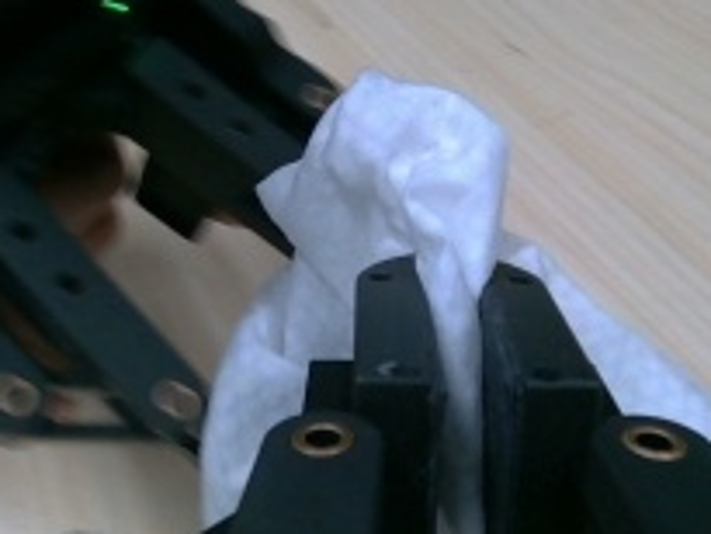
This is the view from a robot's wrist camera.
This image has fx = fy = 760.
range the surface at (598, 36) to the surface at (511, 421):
10.7 in.
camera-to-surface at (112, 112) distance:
5.2 in.
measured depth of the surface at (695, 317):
8.2 in.
